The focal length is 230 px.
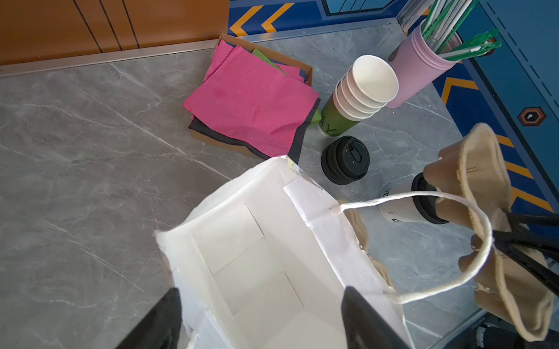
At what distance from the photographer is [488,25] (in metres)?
0.611

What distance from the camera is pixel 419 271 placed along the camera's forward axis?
0.507 m

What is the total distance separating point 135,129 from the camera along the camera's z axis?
0.408 m

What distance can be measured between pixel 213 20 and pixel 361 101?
0.367 meters

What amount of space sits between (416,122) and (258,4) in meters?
0.483

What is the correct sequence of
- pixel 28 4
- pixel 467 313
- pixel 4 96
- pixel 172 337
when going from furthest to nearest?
1. pixel 467 313
2. pixel 4 96
3. pixel 28 4
4. pixel 172 337

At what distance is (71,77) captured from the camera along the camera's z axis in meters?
0.397

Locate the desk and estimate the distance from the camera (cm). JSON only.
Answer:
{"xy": [52, 148], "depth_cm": 35.8}

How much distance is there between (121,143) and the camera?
394 millimetres

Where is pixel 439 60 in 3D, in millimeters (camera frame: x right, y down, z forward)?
(313, -210, 468)

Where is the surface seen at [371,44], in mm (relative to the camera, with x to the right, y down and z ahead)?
(258, -347, 662)

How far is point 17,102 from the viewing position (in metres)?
0.360

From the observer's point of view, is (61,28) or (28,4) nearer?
(28,4)

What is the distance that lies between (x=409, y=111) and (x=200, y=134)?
54.3 cm

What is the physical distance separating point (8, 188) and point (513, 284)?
68.3 centimetres

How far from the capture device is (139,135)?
0.407m

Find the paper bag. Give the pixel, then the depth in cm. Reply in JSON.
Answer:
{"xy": [244, 253], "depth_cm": 40.9}

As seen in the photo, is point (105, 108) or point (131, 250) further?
point (105, 108)

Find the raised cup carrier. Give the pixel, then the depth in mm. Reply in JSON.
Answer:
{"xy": [472, 172], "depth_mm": 276}

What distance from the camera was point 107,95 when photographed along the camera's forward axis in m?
0.408
